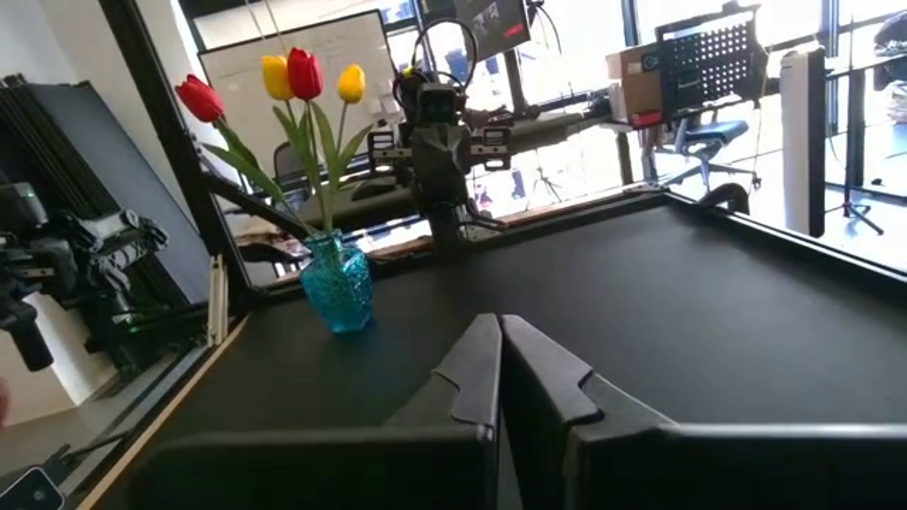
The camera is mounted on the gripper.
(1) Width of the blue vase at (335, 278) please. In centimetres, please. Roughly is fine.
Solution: Approx. 8 cm.
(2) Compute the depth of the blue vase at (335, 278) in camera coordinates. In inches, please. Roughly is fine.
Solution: Approx. 22 in.
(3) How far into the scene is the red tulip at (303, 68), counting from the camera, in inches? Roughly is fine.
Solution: Approx. 18 in.
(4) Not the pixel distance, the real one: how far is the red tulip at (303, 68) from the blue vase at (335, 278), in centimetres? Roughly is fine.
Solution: Approx. 24 cm.
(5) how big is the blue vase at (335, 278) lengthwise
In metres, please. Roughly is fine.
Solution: Approx. 0.13 m.
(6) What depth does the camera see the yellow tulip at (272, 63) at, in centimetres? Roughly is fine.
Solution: Approx. 45 cm.
